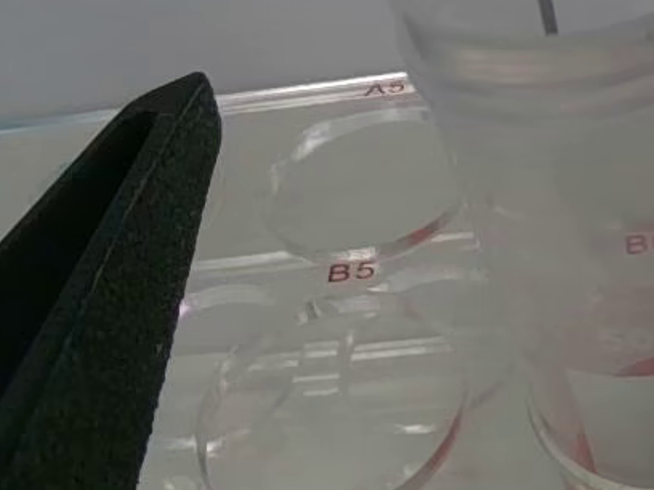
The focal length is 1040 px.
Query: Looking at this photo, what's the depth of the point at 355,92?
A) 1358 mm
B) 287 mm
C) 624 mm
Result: B)
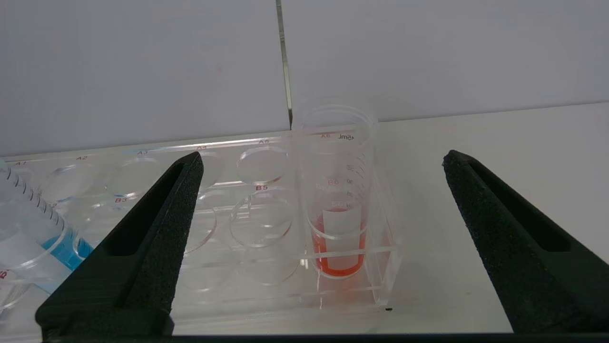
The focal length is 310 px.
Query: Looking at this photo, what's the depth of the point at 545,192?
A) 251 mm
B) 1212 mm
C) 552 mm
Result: A)
